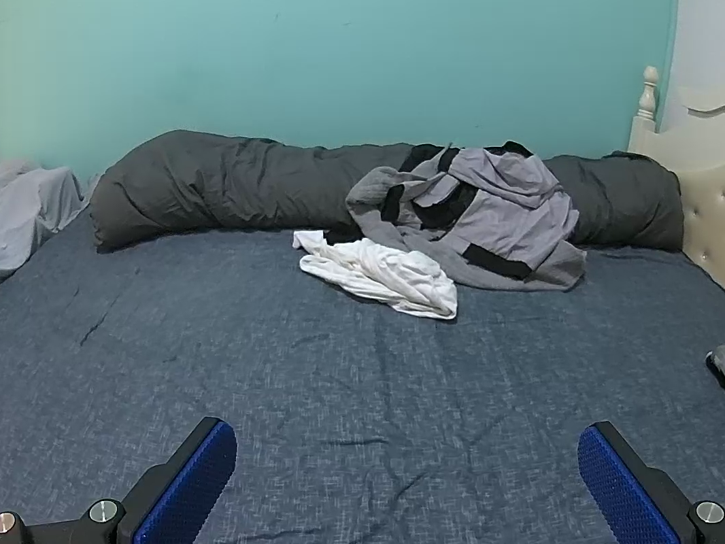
Would you mind estimating how wide the crumpled white shirt is? (in centimetres) Number only.
11.2

The long dark grey rolled duvet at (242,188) and the bed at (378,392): distance? (in centimetres) Number only.
67.4

In terms of depth, which comes first from the camera: the long dark grey rolled duvet or the crumpled white shirt?
crumpled white shirt

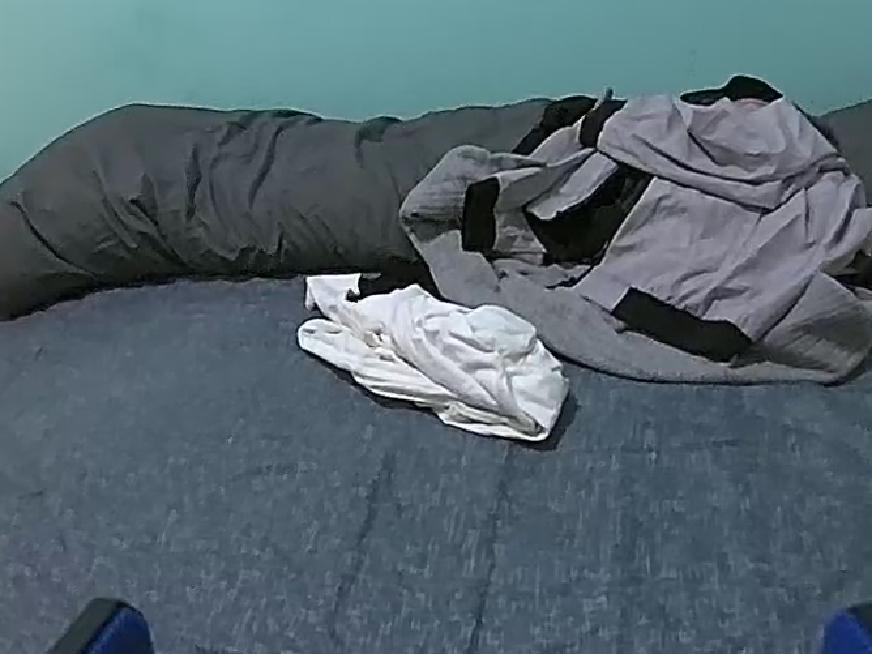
Would you mind estimating how wide the crumpled white garment is? (in centimetres) Number only.
10.8

The crumpled white garment at (445,353) and the dark grey rolled duvet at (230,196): distance? (in centimetres) Number only.
50.8

In terms of depth, which comes first from the camera: the dark grey rolled duvet or the crumpled white garment?
crumpled white garment

